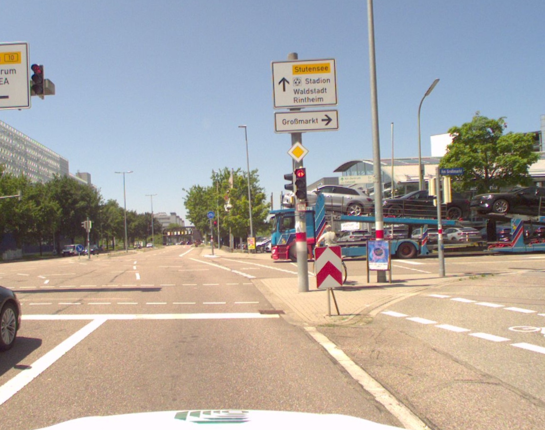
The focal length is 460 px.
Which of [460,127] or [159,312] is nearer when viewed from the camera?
[159,312]

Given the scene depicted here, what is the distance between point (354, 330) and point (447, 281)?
7.69 m

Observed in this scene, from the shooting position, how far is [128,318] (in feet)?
27.3

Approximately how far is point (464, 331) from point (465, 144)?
909 inches

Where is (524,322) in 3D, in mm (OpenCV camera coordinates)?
(3991, 1754, 8075)

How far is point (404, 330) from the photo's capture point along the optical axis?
7.46 m

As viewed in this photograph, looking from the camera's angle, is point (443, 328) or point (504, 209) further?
point (504, 209)

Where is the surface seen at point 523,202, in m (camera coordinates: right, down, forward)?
(12.37, -0.53, 25.43)

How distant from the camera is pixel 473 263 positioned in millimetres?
20777

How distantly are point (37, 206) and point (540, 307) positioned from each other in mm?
71632

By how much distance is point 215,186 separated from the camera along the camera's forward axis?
72.8 meters

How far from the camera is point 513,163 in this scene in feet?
90.3

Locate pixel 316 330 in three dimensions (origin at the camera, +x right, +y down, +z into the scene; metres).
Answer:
(0.65, 1.87, 7.62)

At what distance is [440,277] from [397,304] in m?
5.89

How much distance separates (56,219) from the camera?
231ft

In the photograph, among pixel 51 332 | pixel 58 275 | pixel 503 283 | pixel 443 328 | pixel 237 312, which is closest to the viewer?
pixel 51 332

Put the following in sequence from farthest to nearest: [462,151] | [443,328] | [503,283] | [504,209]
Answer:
[462,151] → [504,209] → [503,283] → [443,328]

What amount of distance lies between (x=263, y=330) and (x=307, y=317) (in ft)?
5.06

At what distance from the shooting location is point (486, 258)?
23188 millimetres

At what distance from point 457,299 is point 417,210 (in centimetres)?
1494

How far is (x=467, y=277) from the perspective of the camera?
15152 millimetres

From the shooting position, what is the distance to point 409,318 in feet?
29.2
